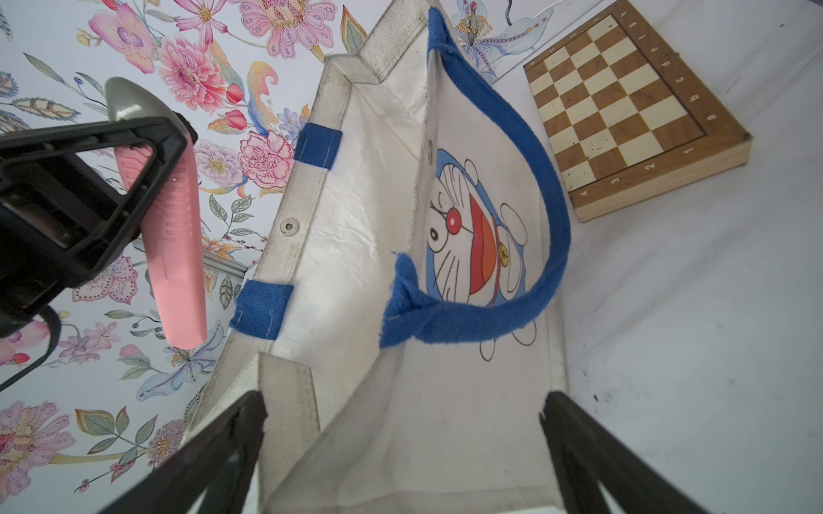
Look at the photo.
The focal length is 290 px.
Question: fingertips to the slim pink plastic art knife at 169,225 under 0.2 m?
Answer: Yes.

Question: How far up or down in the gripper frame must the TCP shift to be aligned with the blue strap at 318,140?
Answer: 5.0 cm up.

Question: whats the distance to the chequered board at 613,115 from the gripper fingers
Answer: 33.3 cm.

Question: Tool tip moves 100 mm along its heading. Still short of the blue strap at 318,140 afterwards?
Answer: Yes.

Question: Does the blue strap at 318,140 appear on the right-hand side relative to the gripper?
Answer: No.

